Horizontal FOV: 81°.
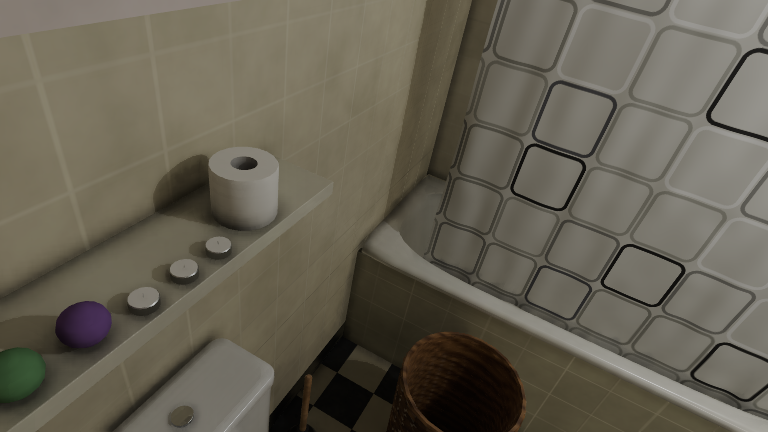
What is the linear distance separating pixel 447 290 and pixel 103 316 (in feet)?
4.122

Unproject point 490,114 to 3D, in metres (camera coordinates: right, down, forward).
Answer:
(0.327, -0.312, 1.389)

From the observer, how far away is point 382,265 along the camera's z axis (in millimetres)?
1734

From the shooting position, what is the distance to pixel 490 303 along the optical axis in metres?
1.598

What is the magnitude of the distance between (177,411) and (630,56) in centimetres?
132.6

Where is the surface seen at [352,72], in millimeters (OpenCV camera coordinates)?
(-80, -364, 1145)

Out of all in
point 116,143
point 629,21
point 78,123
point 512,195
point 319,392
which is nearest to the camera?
point 78,123

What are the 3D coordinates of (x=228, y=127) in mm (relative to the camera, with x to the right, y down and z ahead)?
(-279, -159, 810)

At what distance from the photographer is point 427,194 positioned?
210.4cm

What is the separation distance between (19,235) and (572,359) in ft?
5.033

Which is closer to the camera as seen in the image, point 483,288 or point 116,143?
point 116,143

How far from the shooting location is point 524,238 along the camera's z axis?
1.541 metres

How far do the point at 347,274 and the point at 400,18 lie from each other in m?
0.953

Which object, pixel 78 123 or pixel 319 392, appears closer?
pixel 78 123

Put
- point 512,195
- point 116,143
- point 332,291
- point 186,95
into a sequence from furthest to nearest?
point 332,291 > point 512,195 > point 186,95 > point 116,143

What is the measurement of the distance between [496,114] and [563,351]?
0.829 m

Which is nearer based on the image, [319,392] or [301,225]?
[301,225]

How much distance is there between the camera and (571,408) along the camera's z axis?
64.54 inches

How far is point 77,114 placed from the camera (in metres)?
0.554

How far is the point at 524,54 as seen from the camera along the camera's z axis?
4.155ft

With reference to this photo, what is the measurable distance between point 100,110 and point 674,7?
3.969 feet

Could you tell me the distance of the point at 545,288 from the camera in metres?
1.597

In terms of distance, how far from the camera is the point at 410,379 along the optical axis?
1.576m
